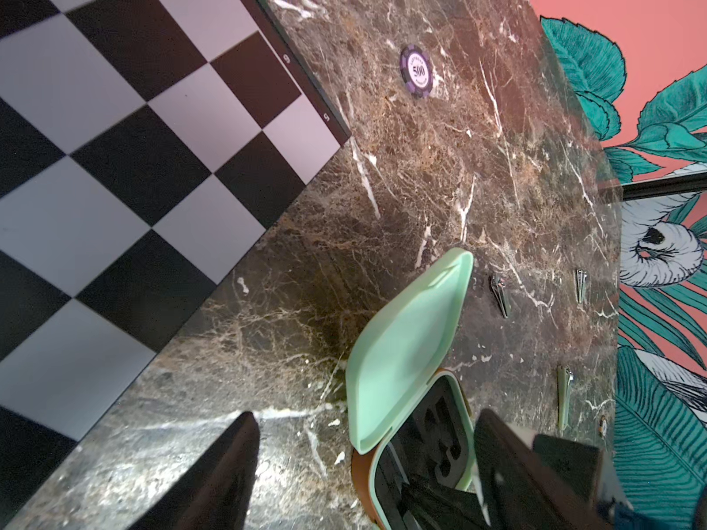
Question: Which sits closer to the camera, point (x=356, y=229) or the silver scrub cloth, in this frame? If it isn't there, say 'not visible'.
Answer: not visible

Question: Find the depth of point (x=395, y=272). (in millimeters)
Answer: 232

Question: Find a purple poker chip. Give the pixel, then the depth in millimeters. If it isn't there, say 'not visible'.
Answer: (x=417, y=71), 247 mm

